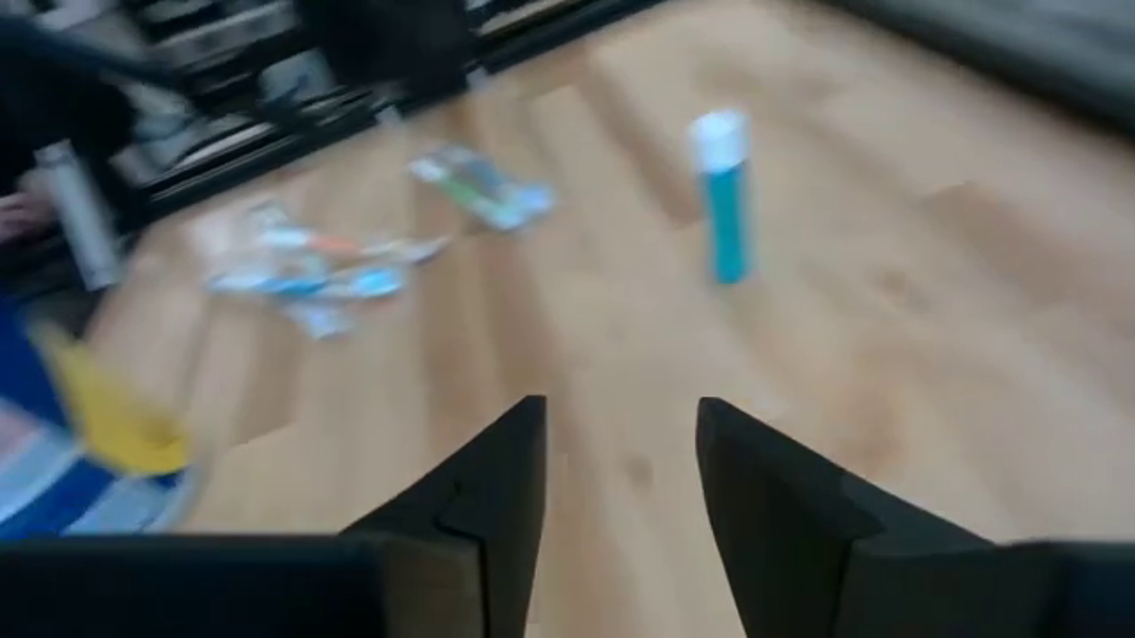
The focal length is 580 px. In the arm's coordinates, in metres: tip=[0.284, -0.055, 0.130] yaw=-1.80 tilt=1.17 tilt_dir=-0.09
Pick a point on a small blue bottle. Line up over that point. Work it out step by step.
Small blue bottle: at (719, 130)
Where the gripper would land: below the picture
Error right in the picture ≈ 0.045 m
Error up in the picture ≈ 0.188 m
Picture right, in the arm's axes = (cos(yaw), sin(yaw)) = (cos(-1.80), sin(-1.80)) = (-0.227, -0.974)
Picture up, in the arm's axes = (-sin(yaw), cos(yaw)) = (0.974, -0.227)
Move = error right * picture right + error up * picture up = 0.045 * (-0.227, -0.974) + 0.188 * (0.974, -0.227) = (0.173, -0.087) m
Goal = tip + move = (0.284, -0.055) + (0.173, -0.087) = (0.457, -0.142) m
Length of the move = sqrt(0.173^2 + (-0.087)^2) = 0.194 m
Lined up to begin with (within 0.02 m)? 0.194 >= 0.02, so no
